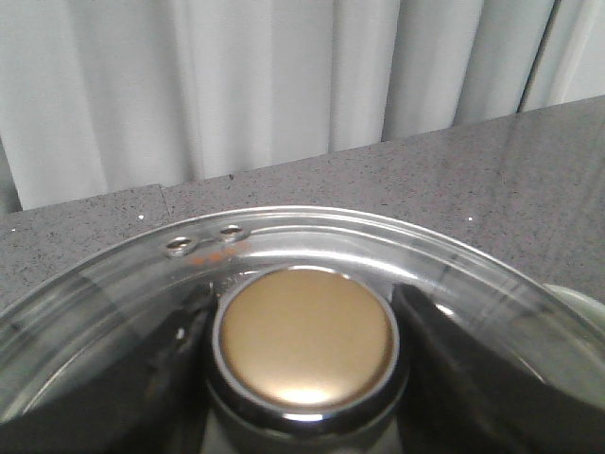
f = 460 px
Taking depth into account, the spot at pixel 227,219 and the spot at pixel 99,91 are 25.4 cm apart.
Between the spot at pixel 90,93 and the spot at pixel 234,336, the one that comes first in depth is the spot at pixel 234,336.
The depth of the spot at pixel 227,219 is 22.2 cm.
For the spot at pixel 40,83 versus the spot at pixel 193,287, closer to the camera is the spot at pixel 193,287.
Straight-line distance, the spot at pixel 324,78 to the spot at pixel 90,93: 22.4 cm.
